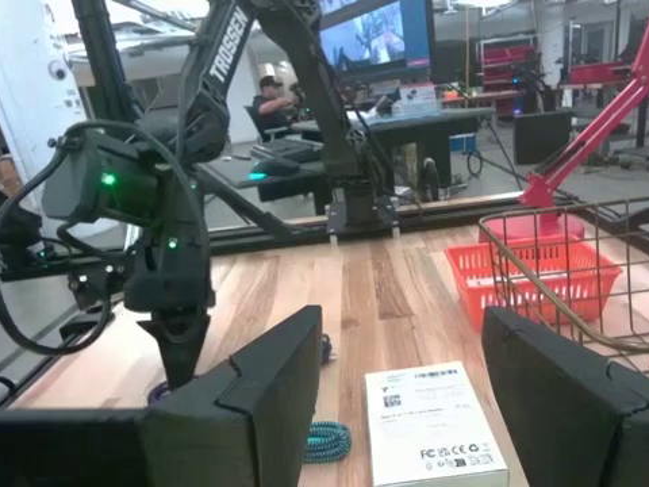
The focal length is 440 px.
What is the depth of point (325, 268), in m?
0.645
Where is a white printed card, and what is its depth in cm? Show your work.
Pixel: (433, 422)
Edges: (369, 433), (488, 423)
Size in pixels = √((488 − 369)² + (433 − 423)²) = 119 px
Real size ≈ 8.1 cm
Distance = focal length × real size ÷ size in pixels = 440 × 8.1 ÷ 119 = 29.9 cm
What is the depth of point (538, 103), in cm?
424.8
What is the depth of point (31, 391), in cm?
42.6
